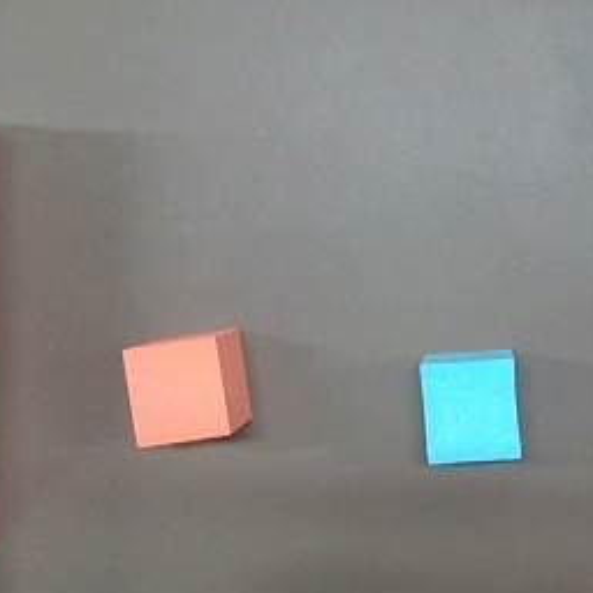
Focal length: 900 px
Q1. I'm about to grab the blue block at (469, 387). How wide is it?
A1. ~5.6 cm

